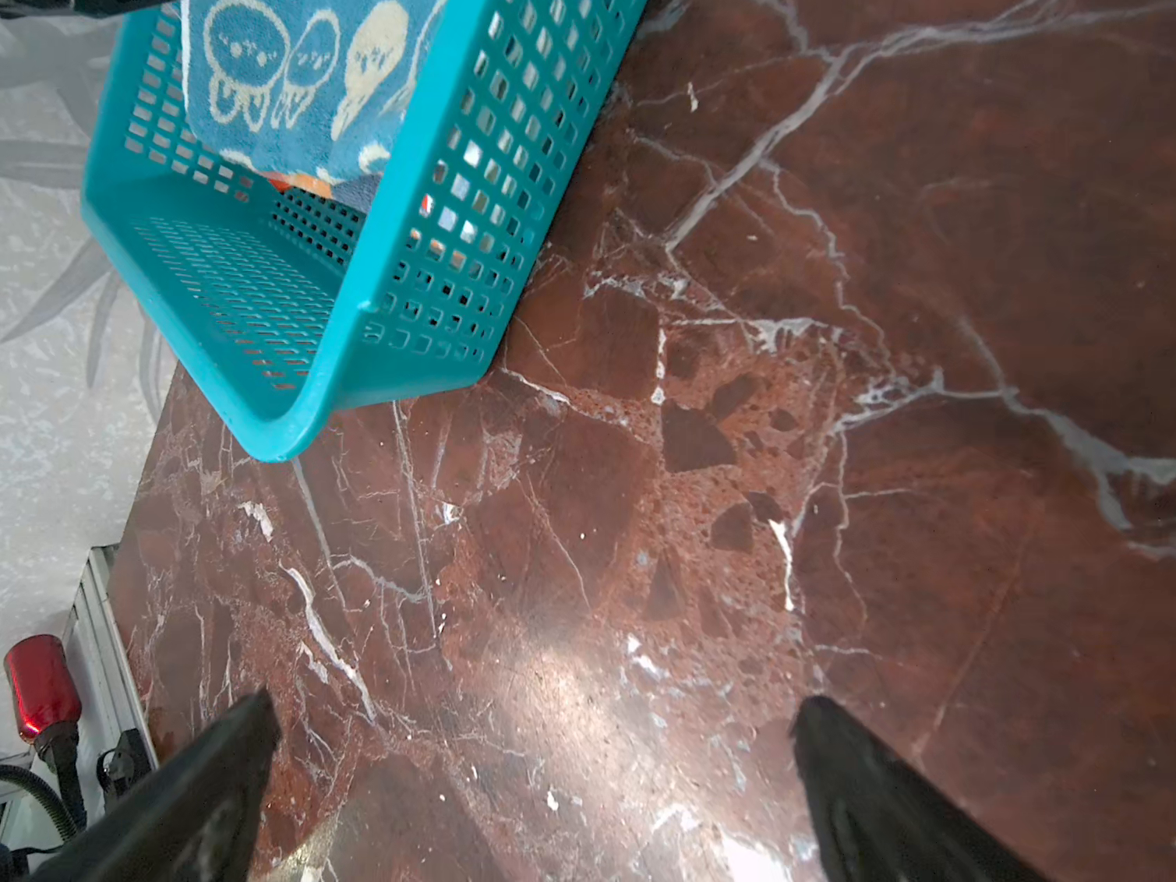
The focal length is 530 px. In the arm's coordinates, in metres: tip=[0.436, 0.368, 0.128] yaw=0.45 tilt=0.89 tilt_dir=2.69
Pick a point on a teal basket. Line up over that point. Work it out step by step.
Teal basket: pixel (278, 302)
Spot straight below the gripper: (719, 622)
Error right in the picture ≈ -0.206 m
Error up in the picture ≈ 0.143 m
Picture right, in the arm's axes = (cos(yaw), sin(yaw)) = (cos(0.45), sin(0.45)) = (0.900, 0.435)
Picture up, in the arm's axes = (-sin(yaw), cos(yaw)) = (-0.435, 0.900)
Move = error right × picture right + error up × picture up = -0.206 × (0.900, 0.435) + 0.143 × (-0.435, 0.900) = (-0.248, 0.039) m
New position = tip + move = (0.436, 0.368) + (-0.248, 0.039) = (0.188, 0.407) m
Distance to move = √((-0.248)² + 0.039²) = 0.251 m
Lined up to begin with (within 0.02 m)? 0.251 ≥ 0.02, so no
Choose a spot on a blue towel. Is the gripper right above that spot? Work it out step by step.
Blue towel: pixel (305, 46)
Spot straight below the gripper: (719, 622)
Error right in the picture ≈ -0.192 m
Error up in the picture ≈ 0.281 m
Picture right, in the arm's axes = (cos(yaw), sin(yaw)) = (cos(0.45), sin(0.45)) = (0.900, 0.435)
Picture up, in the arm's axes = (-sin(yaw), cos(yaw)) = (-0.435, 0.900)
Move = error right × picture right + error up × picture up = -0.192 × (0.900, 0.435) + 0.281 × (-0.435, 0.900) = (-0.295, 0.169) m
New position = tip + move = (0.436, 0.368) + (-0.295, 0.169) = (0.141, 0.537) m
Distance to move = √((-0.295)² + 0.169²) = 0.340 m
Lined up (within 0.02 m)? 0.340 ≥ 0.02, so no
